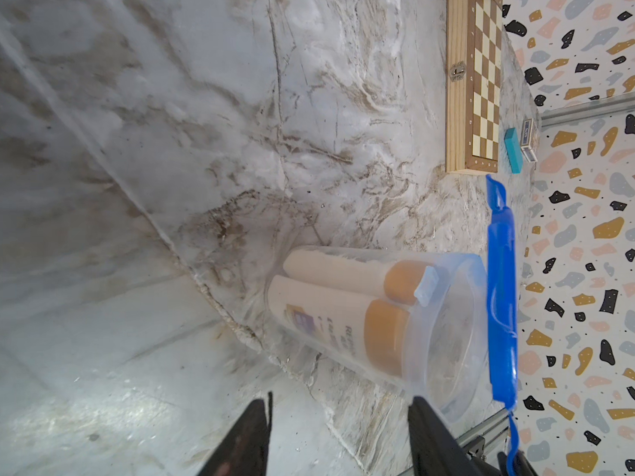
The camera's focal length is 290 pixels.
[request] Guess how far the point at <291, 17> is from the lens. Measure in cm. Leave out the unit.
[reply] 23.0
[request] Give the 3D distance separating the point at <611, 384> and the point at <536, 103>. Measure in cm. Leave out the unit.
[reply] 64.5
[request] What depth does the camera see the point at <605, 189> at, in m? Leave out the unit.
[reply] 0.636
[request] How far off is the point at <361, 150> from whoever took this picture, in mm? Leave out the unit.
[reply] 287
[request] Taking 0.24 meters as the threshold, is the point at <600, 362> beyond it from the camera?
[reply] Yes
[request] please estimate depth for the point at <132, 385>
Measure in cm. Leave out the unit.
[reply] 17.2
